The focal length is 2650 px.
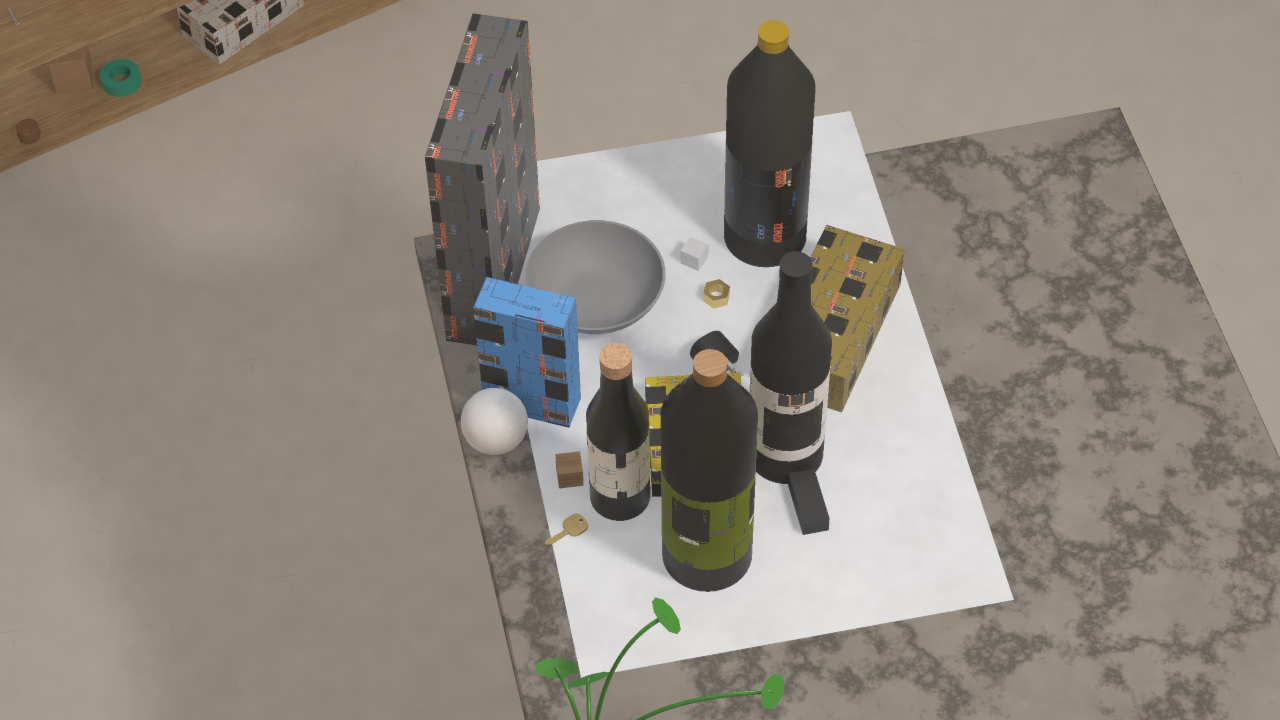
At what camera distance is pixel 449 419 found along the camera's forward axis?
140.90 inches

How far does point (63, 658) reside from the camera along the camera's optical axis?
11.036 feet

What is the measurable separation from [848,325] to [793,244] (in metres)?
0.147

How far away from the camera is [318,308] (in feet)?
12.121

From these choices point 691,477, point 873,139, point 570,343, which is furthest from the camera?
point 873,139

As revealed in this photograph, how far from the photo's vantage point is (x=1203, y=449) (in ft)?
8.686

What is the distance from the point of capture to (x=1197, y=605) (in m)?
2.540

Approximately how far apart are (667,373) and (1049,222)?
0.453 meters

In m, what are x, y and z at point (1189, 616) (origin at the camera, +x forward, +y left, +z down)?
(2.532, -0.525, 0.245)

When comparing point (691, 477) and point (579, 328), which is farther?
point (579, 328)

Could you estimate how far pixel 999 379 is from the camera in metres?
2.702

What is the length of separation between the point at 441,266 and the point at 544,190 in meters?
0.256

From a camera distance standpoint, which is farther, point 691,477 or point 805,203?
point 805,203

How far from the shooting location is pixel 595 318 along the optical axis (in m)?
2.749

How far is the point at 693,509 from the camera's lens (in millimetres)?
2443

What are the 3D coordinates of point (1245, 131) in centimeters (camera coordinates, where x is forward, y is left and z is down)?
(387.0, -88.3, -33.3)

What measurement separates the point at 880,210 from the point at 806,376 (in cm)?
40.4
